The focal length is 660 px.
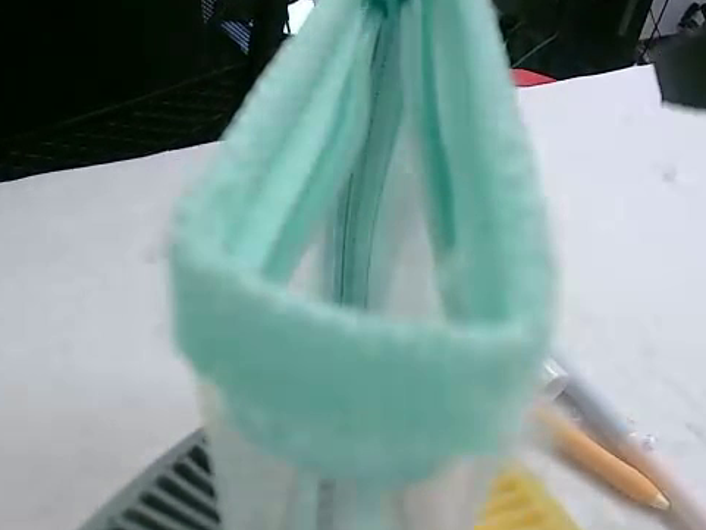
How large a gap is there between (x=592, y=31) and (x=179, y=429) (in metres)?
2.669

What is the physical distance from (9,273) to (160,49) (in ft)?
1.007

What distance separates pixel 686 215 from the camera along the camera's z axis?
0.467m

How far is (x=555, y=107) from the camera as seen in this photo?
0.588m

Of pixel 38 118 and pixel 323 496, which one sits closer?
pixel 323 496

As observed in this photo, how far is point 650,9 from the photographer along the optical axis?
8.339ft

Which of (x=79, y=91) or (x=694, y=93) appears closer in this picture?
(x=694, y=93)

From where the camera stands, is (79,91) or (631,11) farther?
(631,11)

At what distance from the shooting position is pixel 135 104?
606 mm

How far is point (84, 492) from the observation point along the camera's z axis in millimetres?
264

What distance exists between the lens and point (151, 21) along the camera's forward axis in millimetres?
575

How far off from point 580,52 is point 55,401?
2.701 m

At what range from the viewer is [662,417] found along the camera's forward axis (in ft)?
1.059

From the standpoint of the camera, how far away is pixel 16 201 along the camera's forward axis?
1.337 feet

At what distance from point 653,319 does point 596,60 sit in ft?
8.285

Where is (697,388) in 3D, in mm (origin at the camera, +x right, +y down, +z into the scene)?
(174, 62, 339)

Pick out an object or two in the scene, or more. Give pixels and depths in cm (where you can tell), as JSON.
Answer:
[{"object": "pen", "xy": [627, 474], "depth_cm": 28.6}, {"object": "mint-green pouch", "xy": [363, 276]}]

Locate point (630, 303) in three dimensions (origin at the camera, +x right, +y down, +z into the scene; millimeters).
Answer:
(160, 22, 389)
